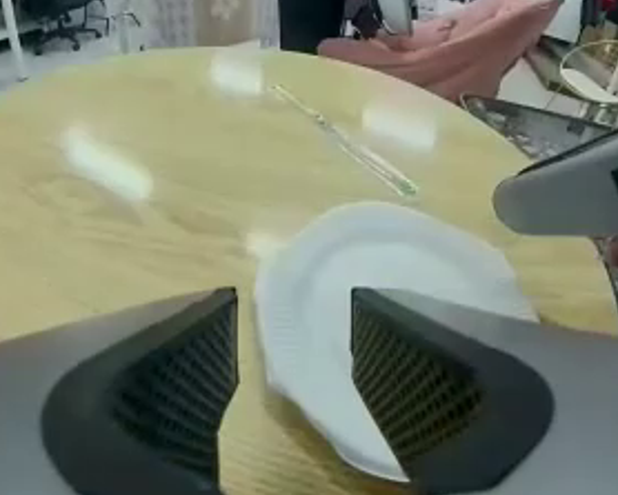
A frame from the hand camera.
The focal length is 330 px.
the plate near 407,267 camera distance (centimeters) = 20.3
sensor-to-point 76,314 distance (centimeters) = 15.7
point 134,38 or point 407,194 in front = point 407,194
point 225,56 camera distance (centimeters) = 40.1
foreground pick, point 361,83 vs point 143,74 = point 143,74
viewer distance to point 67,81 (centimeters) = 30.4
